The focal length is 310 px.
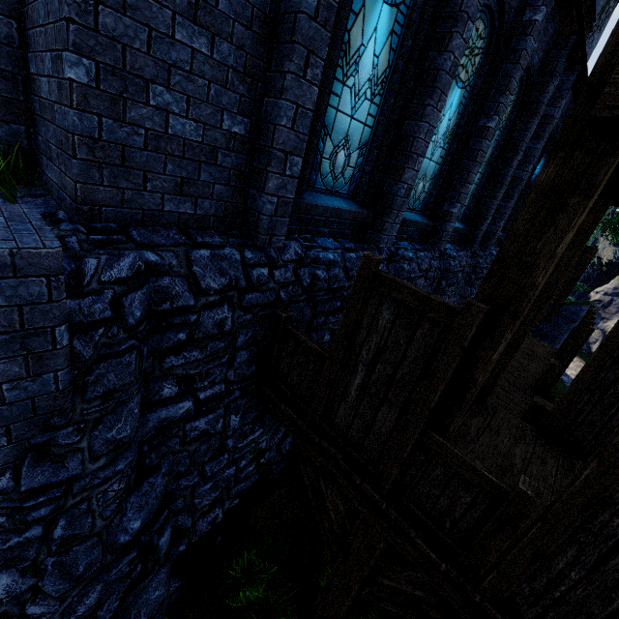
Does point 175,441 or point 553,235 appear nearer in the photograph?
point 553,235

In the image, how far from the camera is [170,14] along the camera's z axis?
2631mm

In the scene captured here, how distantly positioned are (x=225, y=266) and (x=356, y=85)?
10.8 feet

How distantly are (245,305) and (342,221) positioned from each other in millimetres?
2711

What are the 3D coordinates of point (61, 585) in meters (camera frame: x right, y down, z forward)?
(-2.17, 2.41, 2.71)

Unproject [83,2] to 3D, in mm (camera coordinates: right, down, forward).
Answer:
(-1652, -2246, 2264)

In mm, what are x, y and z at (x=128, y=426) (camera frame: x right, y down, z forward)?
(-1694, 1089, 2891)

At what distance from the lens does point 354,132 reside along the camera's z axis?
485 cm

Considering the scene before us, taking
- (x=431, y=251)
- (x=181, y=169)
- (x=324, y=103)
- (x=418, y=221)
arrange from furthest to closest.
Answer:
(x=431, y=251) > (x=418, y=221) > (x=324, y=103) > (x=181, y=169)

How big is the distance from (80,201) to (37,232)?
92 cm

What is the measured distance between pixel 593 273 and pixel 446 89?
1628 inches

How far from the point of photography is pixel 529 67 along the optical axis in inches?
305

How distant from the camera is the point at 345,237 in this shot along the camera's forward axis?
19.2 ft

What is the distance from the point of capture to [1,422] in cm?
215

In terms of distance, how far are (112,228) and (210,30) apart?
2062 mm

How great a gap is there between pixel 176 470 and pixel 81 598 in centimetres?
124

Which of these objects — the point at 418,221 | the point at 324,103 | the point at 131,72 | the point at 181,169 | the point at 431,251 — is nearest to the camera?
the point at 131,72

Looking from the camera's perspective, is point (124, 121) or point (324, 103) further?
point (324, 103)

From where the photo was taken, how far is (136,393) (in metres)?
2.99

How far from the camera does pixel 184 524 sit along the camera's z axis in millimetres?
4062

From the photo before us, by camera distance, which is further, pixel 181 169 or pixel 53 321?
pixel 181 169

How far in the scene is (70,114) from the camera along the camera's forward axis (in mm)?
2502

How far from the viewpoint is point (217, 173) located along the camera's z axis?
140 inches
